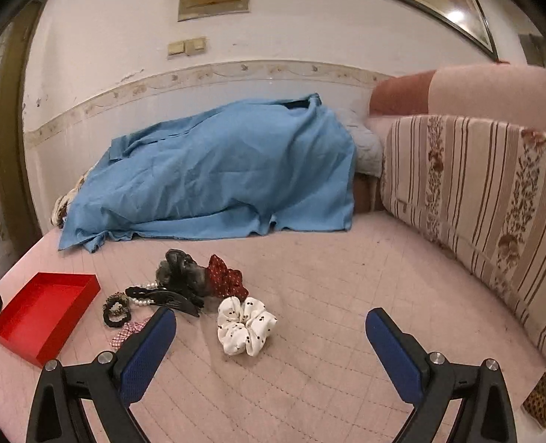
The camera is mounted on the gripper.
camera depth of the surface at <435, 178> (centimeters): 44.6
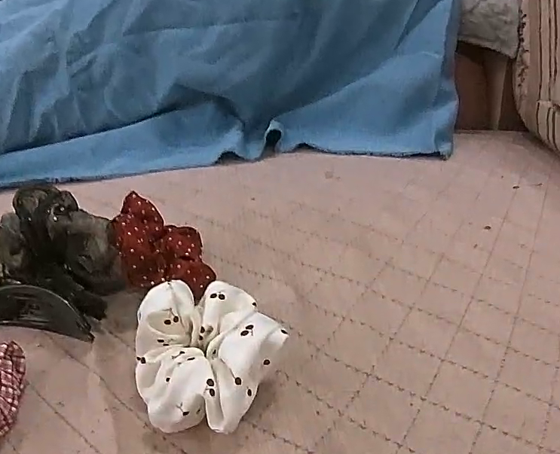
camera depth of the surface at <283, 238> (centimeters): 37.2
